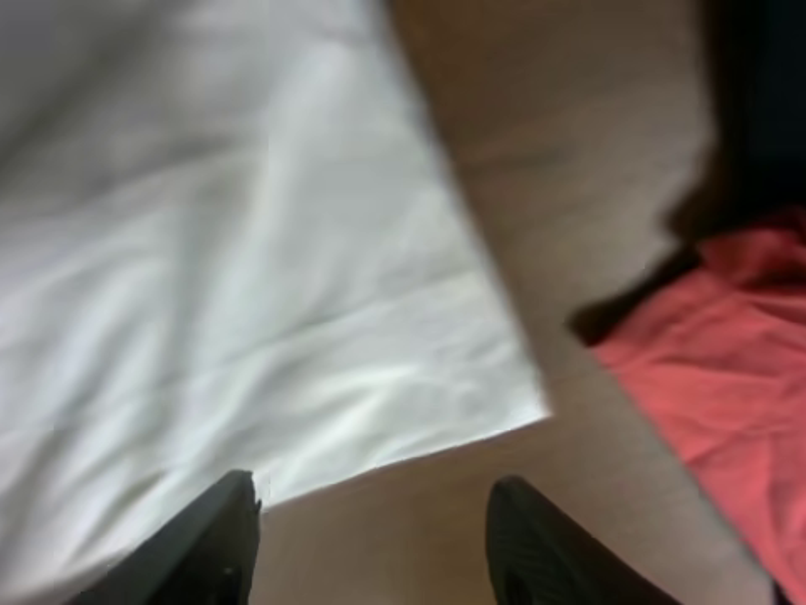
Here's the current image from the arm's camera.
**Question:** Please say distance from gripper finger tip until the red cloth at (758, 358).
**Answer:** 0.141m.

**Question:** Please say distance from gripper finger tip until the white fabric at (187, 303).
**Answer:** 0.111m.

